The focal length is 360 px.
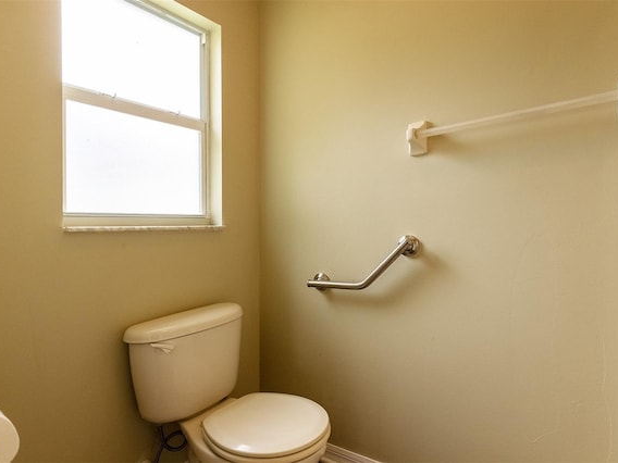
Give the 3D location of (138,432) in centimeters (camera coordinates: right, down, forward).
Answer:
(-59, 69, 126)

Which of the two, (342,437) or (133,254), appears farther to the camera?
(342,437)

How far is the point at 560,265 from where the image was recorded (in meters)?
1.00

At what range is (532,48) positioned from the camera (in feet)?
3.39

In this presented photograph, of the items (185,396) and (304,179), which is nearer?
(185,396)

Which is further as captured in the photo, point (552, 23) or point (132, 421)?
point (132, 421)

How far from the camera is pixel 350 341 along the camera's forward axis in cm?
141

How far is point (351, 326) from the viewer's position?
140 centimetres

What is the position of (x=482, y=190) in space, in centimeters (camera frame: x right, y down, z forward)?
(55, -13, 112)

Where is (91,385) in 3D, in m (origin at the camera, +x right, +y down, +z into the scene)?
(-0.67, 0.48, 1.14)

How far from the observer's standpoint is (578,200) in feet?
3.20

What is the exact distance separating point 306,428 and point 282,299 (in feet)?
2.05

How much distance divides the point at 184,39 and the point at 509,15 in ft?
3.93

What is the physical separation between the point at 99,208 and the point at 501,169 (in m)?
1.30

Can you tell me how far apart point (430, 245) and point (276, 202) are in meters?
0.71

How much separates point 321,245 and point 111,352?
2.70 feet

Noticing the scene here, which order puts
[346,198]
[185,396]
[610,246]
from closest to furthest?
1. [610,246]
2. [185,396]
3. [346,198]

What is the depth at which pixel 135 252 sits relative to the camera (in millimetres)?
1230

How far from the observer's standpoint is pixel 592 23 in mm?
951

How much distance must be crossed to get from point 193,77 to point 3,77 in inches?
27.0

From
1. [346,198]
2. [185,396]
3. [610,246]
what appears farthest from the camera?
[346,198]

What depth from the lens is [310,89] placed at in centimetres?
150

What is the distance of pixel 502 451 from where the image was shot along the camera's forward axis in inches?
43.3
